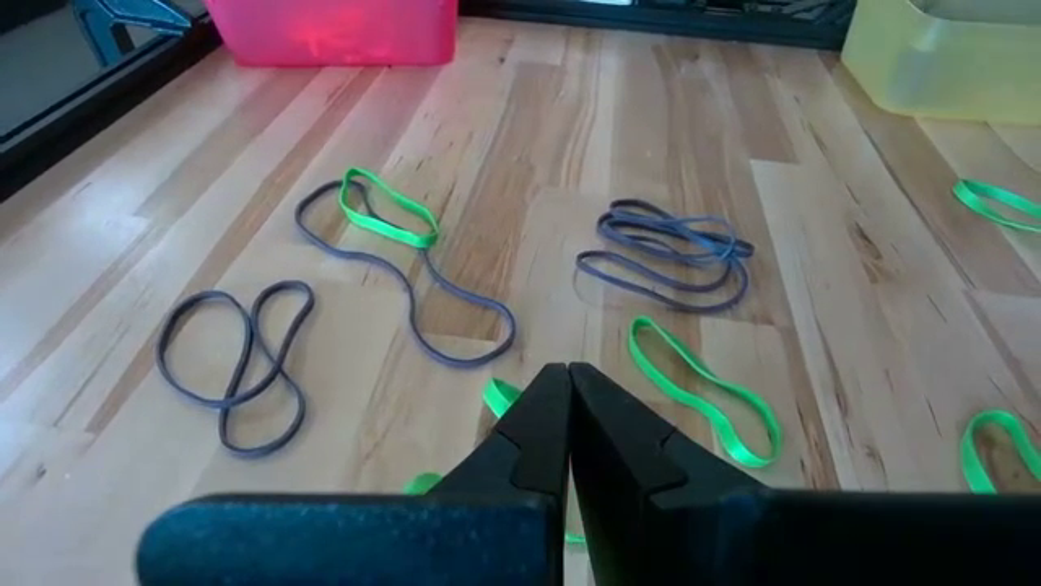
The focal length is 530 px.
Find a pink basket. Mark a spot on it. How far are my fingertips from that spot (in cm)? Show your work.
Where the fingertips would meet: at (572, 389), depth ≈ 11.0 cm
Pink basket: at (280, 33), depth ≈ 37.8 cm
Ahead = object depth - fingertip depth = 37.8 - 11.0 = 26.8 cm
Right of the fingertips ≈ -18.6 cm
Down from the fingertips ≈ -21.0 cm
Total distance = √(ahead² + right² + down²) = √(26.8² + (-18.6)² + (-21.0)²) = 38.8 cm
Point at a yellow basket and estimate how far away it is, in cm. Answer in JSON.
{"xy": [945, 64], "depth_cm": 34.9}
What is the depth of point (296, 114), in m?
0.352
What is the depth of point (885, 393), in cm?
21.4
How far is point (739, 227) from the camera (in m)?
0.287
